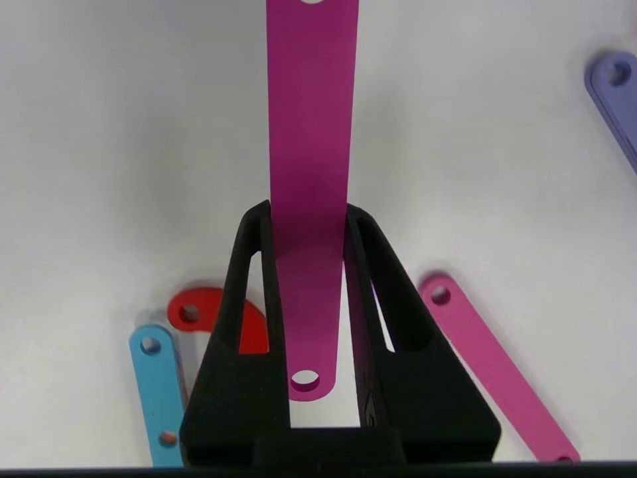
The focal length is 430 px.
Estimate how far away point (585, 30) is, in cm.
17.8
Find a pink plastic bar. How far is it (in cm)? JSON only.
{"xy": [462, 326], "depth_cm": 20.0}
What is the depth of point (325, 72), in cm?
10.1
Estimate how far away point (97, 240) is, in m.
0.203
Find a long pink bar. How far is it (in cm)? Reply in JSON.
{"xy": [312, 30], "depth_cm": 9.7}
